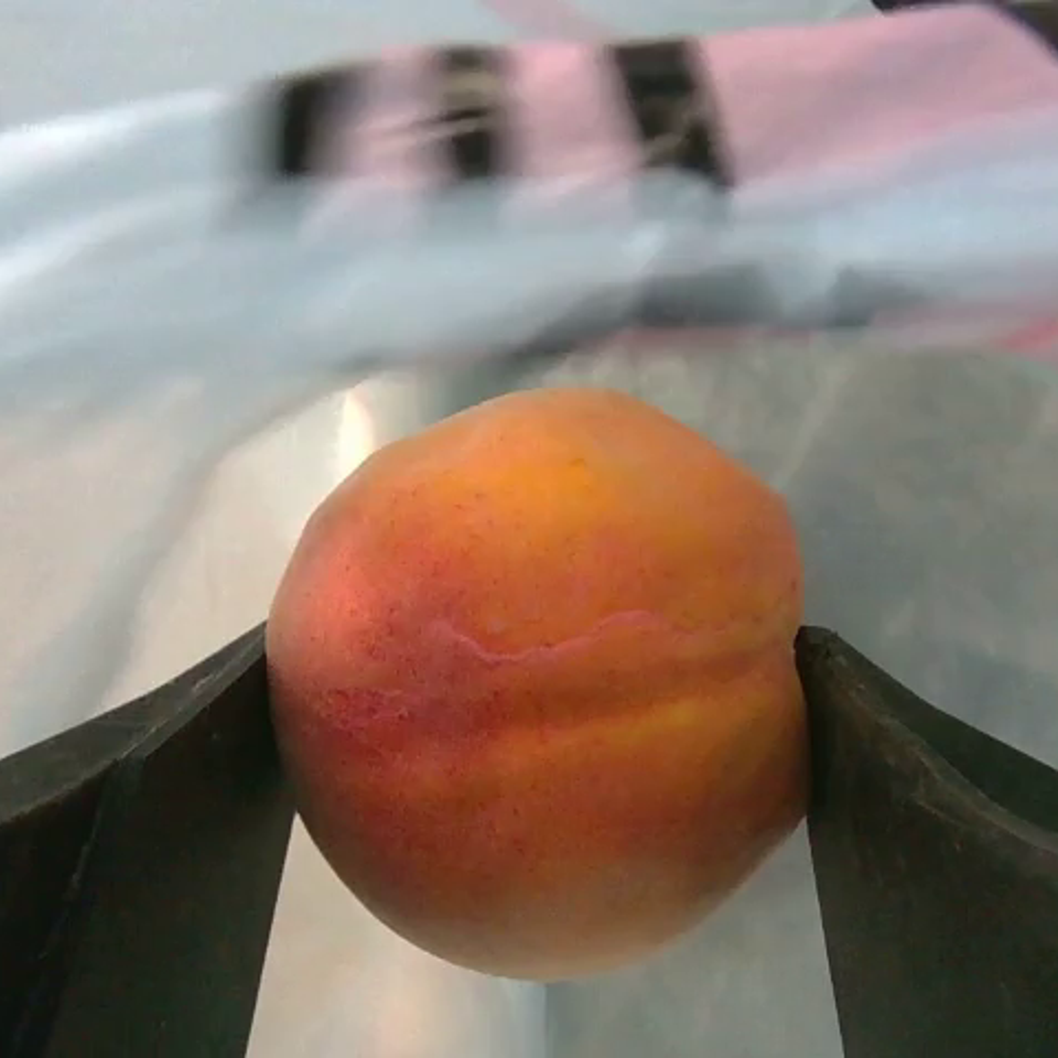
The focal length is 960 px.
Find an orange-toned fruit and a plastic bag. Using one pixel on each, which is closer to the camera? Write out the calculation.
Orange-toned fruit: pixel (538, 607), depth ≈ 11.1 cm
Plastic bag: pixel (1026, 534), depth ≈ 16.2 cm
Comparison: 11.1 < 16.2
Answer: orange-toned fruit
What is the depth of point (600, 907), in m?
0.12
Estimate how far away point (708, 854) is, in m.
0.12
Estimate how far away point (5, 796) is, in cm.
8.0
